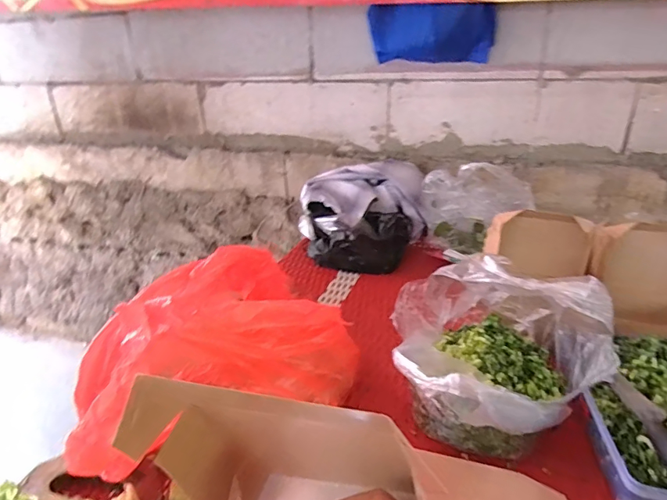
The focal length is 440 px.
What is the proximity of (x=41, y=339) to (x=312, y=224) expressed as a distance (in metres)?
1.632

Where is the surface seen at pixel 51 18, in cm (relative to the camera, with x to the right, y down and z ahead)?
(-94.2, -77.6, 147.9)

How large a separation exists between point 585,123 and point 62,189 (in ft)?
5.885

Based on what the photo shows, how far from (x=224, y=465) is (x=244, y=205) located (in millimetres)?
1222

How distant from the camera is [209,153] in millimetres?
1462

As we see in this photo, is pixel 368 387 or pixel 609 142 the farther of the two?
pixel 609 142

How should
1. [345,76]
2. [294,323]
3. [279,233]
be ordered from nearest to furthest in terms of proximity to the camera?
[294,323], [345,76], [279,233]

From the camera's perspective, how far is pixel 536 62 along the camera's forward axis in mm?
1133

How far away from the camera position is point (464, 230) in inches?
37.96

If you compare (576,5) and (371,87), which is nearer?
(576,5)

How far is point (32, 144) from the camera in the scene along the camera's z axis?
167.5 cm

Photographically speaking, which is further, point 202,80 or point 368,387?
point 202,80

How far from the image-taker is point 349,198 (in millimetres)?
1035

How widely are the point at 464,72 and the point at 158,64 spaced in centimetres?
97.2

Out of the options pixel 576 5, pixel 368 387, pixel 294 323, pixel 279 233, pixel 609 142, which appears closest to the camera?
pixel 294 323

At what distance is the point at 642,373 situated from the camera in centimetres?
50.7

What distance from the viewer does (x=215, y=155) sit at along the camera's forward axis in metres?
1.447

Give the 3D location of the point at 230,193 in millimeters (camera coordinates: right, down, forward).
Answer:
(-348, -191, 1498)

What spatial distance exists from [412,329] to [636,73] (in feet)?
3.179

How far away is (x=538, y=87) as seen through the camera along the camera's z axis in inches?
44.52

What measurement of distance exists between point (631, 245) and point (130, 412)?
0.658m

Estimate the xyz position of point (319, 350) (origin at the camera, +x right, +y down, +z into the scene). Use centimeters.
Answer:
(-1.7, 11.8, 52.5)

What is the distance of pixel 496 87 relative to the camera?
1166 millimetres
